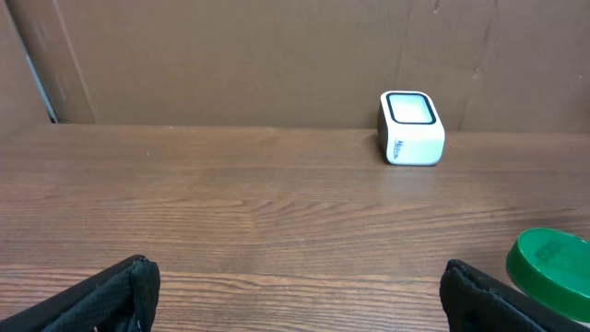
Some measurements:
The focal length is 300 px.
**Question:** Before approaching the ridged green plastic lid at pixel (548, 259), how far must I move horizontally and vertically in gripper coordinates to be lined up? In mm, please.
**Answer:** 182 to the right and 81 down

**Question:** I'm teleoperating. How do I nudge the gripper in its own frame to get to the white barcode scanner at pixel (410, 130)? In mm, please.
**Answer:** 180 to the right, 84 down and 378 forward

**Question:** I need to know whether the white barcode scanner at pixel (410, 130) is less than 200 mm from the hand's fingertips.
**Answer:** No.

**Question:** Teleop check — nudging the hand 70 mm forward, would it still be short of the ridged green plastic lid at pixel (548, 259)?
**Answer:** Yes.

